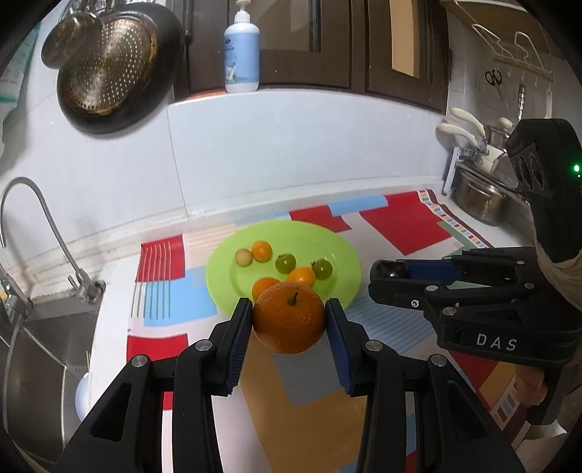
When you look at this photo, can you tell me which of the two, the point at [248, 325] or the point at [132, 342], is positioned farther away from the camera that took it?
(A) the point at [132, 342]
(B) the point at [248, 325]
A
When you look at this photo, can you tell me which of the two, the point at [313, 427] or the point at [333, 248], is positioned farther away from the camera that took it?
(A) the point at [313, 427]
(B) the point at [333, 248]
B
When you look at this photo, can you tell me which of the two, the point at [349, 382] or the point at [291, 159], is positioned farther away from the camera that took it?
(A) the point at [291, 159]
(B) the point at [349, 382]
A
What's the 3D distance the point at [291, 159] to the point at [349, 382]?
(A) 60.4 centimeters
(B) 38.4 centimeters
B
